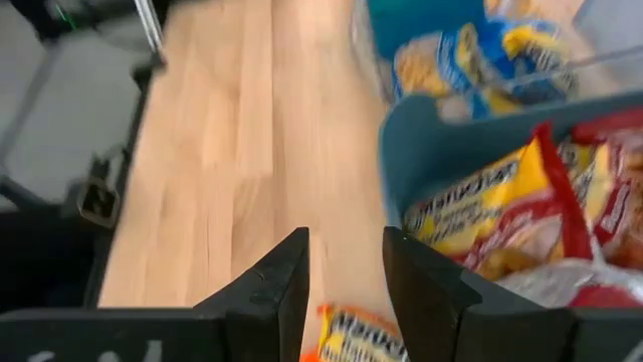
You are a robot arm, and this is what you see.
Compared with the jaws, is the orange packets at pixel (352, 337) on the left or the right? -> right
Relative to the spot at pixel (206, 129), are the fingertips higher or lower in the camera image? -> lower
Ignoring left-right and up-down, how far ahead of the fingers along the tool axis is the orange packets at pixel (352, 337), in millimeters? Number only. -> 87
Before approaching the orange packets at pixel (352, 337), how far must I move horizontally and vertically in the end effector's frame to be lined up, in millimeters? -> 14 to the right, 134 down
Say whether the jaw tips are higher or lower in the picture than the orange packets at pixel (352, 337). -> higher
